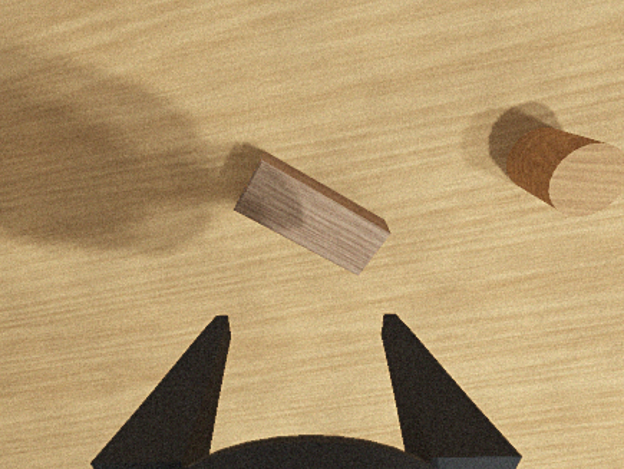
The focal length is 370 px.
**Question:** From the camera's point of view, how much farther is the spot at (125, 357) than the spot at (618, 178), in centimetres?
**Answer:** 10.3cm

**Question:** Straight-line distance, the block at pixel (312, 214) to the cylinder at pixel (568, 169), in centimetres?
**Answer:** 12.6cm

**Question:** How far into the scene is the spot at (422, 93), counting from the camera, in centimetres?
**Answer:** 19.5cm

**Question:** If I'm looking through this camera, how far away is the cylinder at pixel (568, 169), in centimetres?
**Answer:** 17.2cm

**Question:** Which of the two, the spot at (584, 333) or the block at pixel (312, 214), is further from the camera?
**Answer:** The spot at (584, 333)

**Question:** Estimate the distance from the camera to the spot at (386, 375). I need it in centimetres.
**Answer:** 28.5cm

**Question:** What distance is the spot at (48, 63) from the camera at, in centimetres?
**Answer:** 18.7cm

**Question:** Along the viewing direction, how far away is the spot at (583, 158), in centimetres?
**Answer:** 16.9cm

